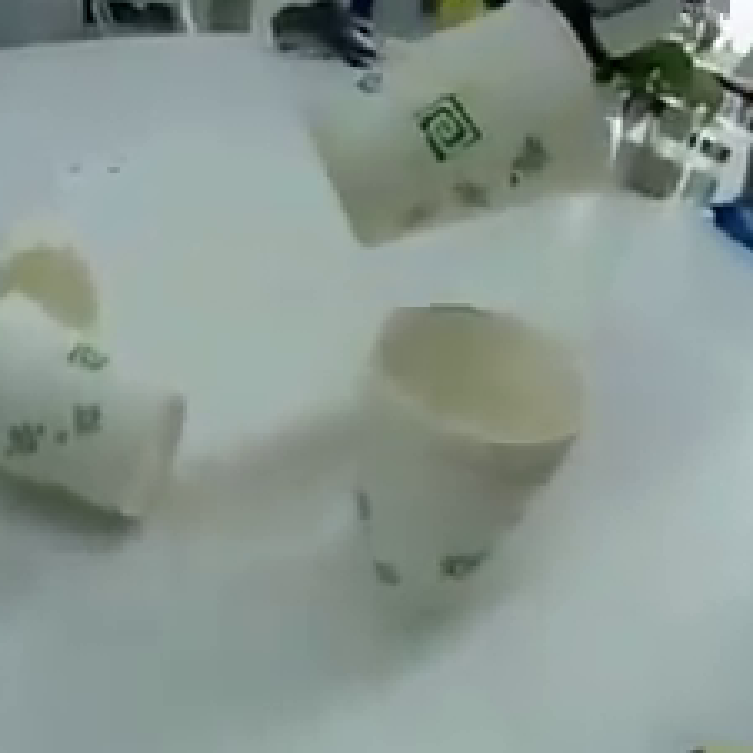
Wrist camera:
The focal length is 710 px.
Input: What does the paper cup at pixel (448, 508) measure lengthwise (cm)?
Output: 9.6
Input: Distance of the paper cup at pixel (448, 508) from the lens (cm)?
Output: 21.9
